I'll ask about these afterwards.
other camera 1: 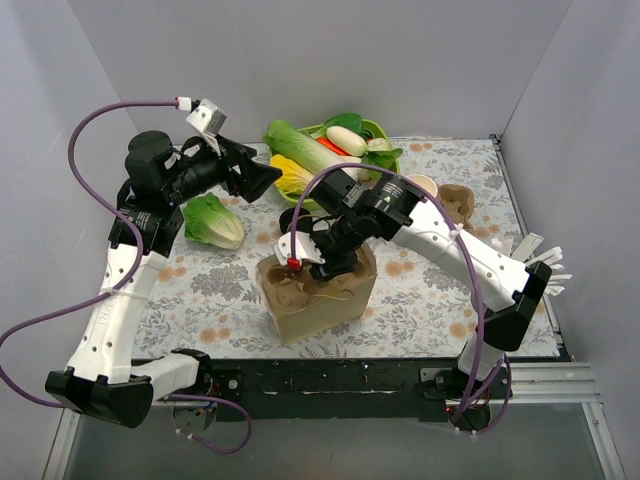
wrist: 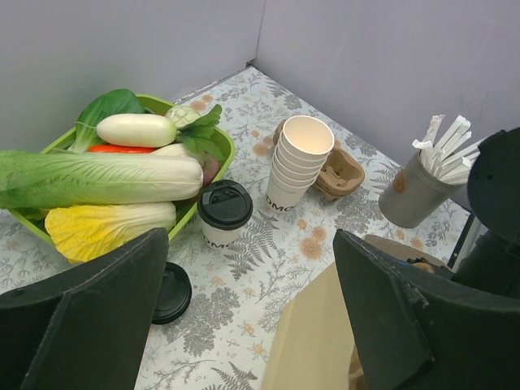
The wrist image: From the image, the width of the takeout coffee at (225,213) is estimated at 3.4 in.
